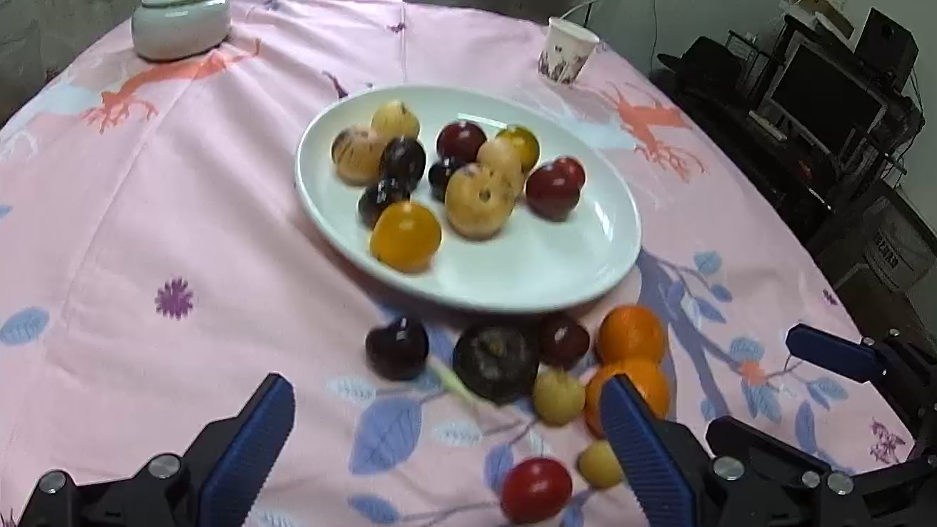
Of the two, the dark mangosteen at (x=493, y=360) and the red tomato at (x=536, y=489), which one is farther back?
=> dark mangosteen
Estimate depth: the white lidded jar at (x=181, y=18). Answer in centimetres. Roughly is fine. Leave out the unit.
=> 40
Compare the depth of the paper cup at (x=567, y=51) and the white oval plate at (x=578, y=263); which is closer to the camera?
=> white oval plate
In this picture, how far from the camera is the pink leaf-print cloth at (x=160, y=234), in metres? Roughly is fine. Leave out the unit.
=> 0.25
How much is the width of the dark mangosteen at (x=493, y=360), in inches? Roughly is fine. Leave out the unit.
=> 2
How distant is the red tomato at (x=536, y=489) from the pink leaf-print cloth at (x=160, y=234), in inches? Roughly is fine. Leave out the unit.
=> 11
